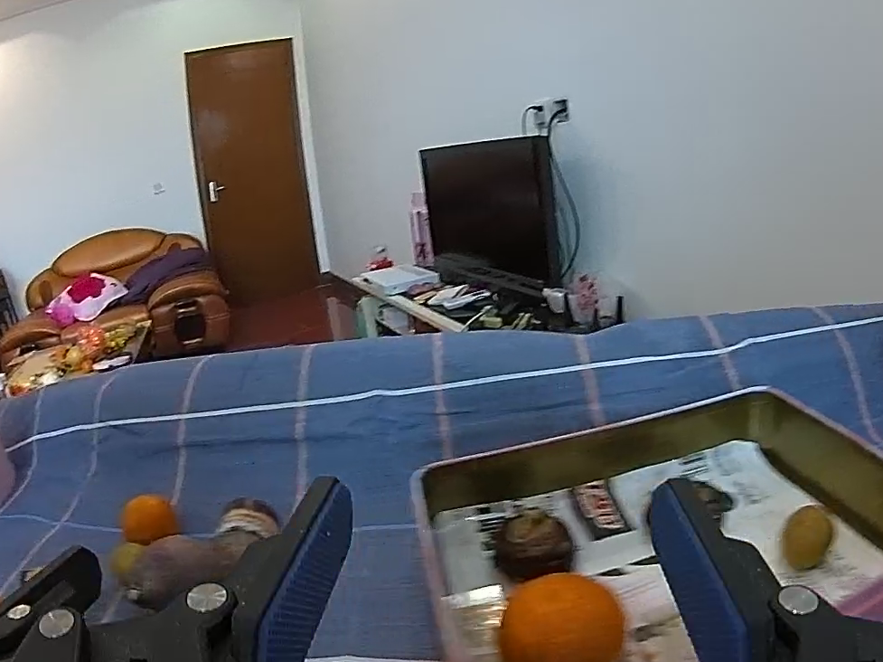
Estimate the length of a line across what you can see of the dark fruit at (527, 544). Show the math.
Real size ≈ 3.4 cm
Edges: (493, 553), (569, 534)
Size in the image = sqrt((569 - 493)^2 + (553 - 534)^2) = 78 px
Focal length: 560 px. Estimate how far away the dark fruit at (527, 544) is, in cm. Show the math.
Depth = focal length * real size / size in the image = 560 * 3.4 / 78 = 24.4 cm
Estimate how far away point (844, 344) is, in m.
0.323
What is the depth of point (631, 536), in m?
0.254
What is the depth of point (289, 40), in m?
3.791
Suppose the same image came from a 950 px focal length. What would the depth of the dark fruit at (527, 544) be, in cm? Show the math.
Depth = focal length * real size / size in the image = 950 * 3.4 / 78 = 41.4 cm
